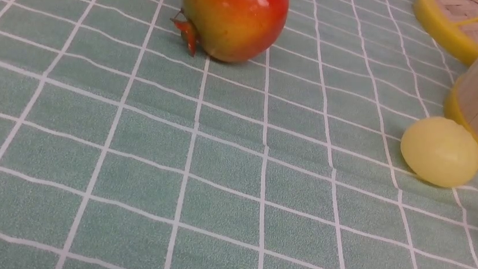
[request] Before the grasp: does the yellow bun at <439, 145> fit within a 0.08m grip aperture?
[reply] yes
